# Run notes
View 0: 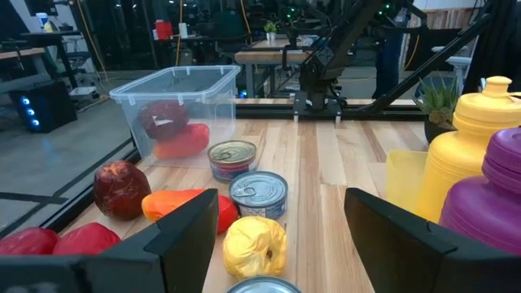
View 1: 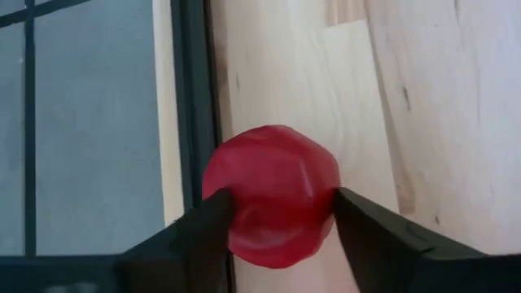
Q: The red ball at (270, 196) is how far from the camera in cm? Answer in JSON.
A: {"answer_cm": 9.3}
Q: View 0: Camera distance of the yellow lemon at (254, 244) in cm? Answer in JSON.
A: {"answer_cm": 25.4}
